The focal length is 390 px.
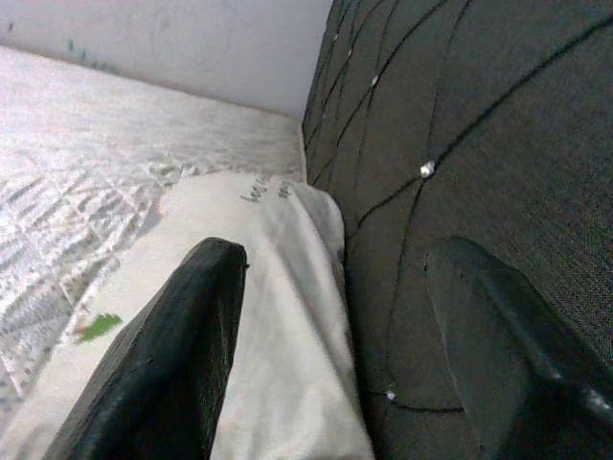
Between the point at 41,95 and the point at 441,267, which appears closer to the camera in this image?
the point at 441,267

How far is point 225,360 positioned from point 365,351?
14.86 inches

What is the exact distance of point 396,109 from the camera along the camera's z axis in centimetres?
50.3

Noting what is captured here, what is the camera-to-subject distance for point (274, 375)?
347mm

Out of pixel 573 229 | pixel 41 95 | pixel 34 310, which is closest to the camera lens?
pixel 573 229

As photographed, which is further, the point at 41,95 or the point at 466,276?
the point at 41,95

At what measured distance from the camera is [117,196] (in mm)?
778

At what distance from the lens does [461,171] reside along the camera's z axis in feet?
1.072

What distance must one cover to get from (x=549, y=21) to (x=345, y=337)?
0.320 metres

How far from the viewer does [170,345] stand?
2.42 inches

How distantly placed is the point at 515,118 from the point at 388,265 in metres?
0.199

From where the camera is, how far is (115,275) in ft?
1.564

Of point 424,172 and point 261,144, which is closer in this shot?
point 424,172

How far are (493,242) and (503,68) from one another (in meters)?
0.144

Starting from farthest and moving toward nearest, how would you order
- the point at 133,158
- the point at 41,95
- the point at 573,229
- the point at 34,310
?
the point at 41,95
the point at 133,158
the point at 34,310
the point at 573,229

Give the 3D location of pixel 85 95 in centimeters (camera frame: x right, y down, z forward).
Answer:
(-64.0, -37.8, 112.6)

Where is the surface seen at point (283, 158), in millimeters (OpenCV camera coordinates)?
(-67, -193, 1118)

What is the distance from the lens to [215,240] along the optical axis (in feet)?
0.322

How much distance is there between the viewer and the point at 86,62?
1.330 metres

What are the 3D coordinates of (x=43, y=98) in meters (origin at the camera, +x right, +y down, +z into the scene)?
(-0.704, -0.341, 1.041)

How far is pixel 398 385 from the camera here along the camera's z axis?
351 millimetres

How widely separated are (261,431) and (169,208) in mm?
383

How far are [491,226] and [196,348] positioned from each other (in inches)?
10.14
